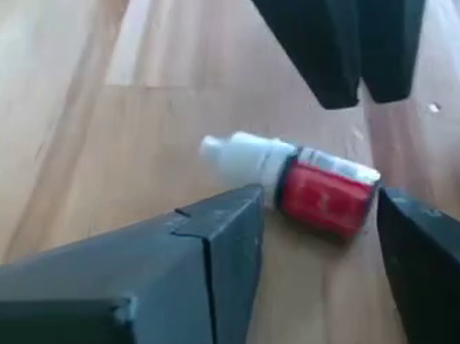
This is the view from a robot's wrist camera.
Operator: Determine whether the gripper is lined up with the white cap at pixel (244, 160) to a tolerance of 0.04m.
Robot: yep
Operator: How deep is the white cap at pixel (244, 160) relative to the fingertips, in the gripper's pointing direction? Answer in meters.
Robot: 0.014
